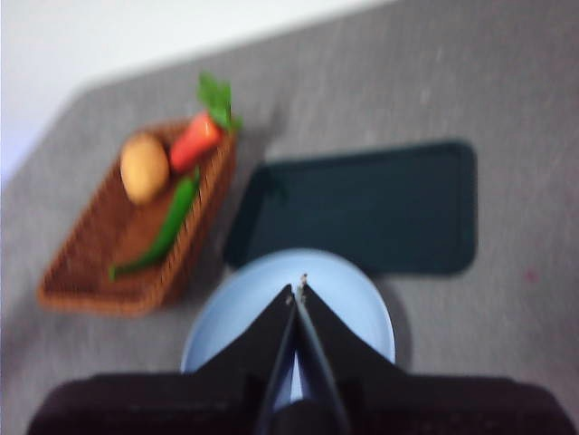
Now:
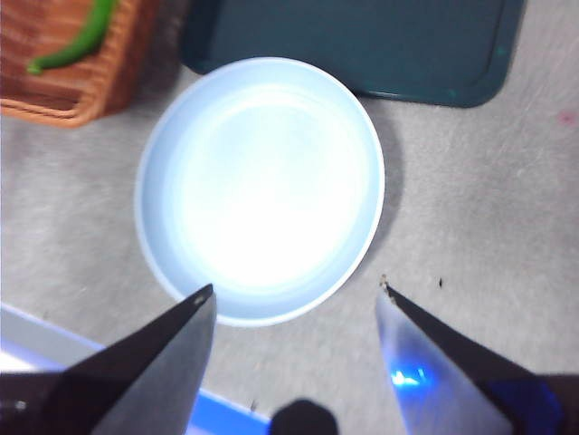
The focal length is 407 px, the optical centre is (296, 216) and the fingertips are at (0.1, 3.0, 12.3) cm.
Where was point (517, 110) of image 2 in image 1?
[490, 274]
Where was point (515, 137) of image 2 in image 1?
[493, 293]
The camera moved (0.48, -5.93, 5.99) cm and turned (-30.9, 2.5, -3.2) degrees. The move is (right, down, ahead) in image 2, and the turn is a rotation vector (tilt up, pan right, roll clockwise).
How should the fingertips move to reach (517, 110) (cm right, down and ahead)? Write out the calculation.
Match in image 1: (490, 274)
Lens distortion: small
Corrected for the turn = (490, 274) rotated by (30.9, -2.5, 3.2) degrees = (483, 58)
Shift in y = 58 − 110 = -52 px
Pixels from centre = 58 − 216 = -158 px
Depth = (focal length × move down − pixels from centre × move ahead) / shift = (407 × (-5.93) − (-158) × 5.99) / (-52) = (-2413.51 − (-946.42)) / (-52) = -1467.09 / (-52) = 28.2 cm
Right of the camera ≈ 15.2 cm
Down from the camera ≈ -7.3 cm
From the fingertips = (right, down, depth) − fingertips = (15.2, -7.3, 28.2) − (0.1, 3.0, 12.3) = (15.1, -10.3, 15.9) cm
Between the fingers? no
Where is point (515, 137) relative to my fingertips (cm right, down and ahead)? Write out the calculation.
Match in image 1: (493, 293)
Lens distortion: small
Corrected for the turn = (493, 293) rotated by (30.9, -2.5, 3.2) degrees = (480, 78)
Shift in y = 78 − 137 = -59 px
Pixels from centre = 78 − 216 = -138 px
Depth = (focal length × move down − pixels from centre × move ahead) / shift = (407 × (-5.93) − (-138) × 5.99) / (-59) = (-2413.51 − (-826.62)) / (-59) = -1586.89 / (-59) = 26.9 cm
Right of the camera = (x − centre x) × depth / focal length = (515 − 296) × 26.9 / 407 = 14.5 cm
Down from the camera = (y − centre y) × depth / focal length = (137 − 216) × 26.9 / 407 = -5.2 cm
From the fingertips = (right, down, depth) − fingertips = (14.5, -5.2, 26.9) − (0.1, 3.0, 12.3) = (14.4, -8.2, 14.6) cm
Between the fingers? no
